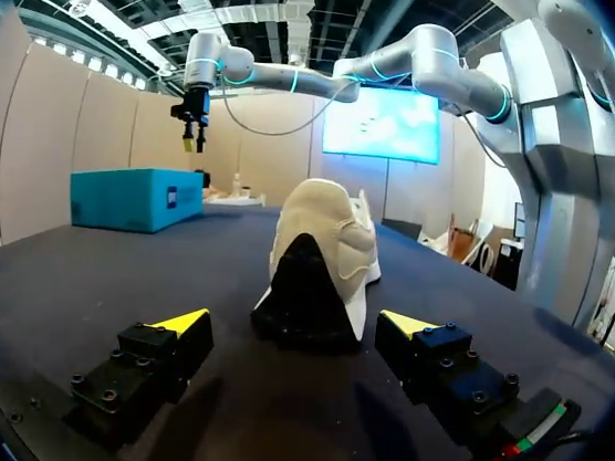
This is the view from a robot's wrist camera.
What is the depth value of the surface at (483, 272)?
2101 millimeters
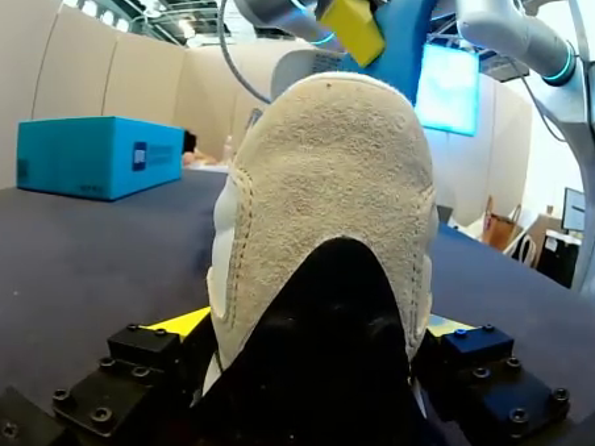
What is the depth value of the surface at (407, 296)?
76 millimeters
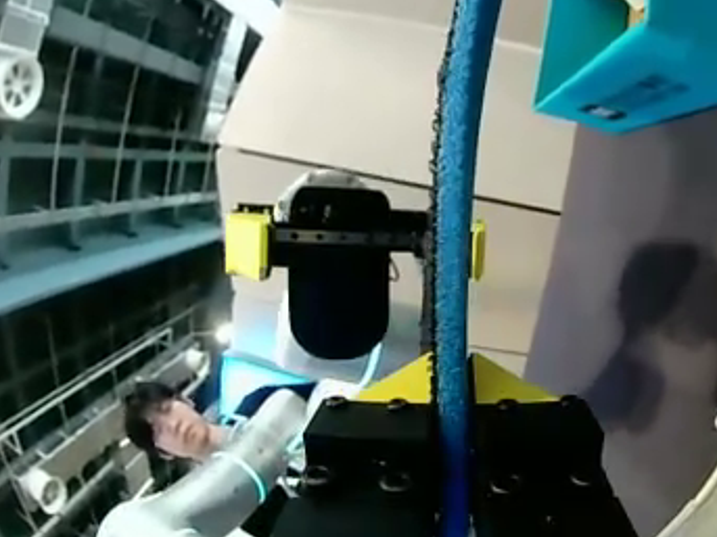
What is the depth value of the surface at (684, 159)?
361 millimeters
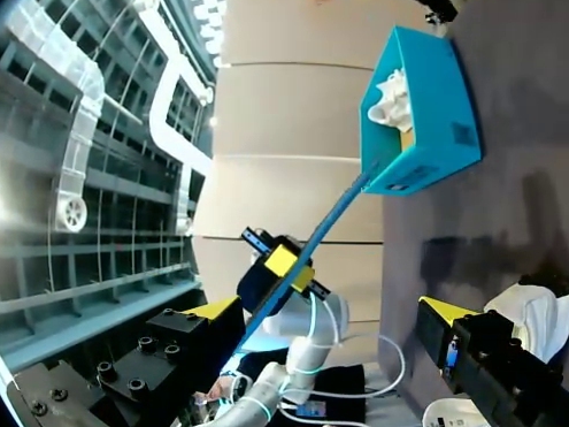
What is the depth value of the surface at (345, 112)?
1793 millimeters
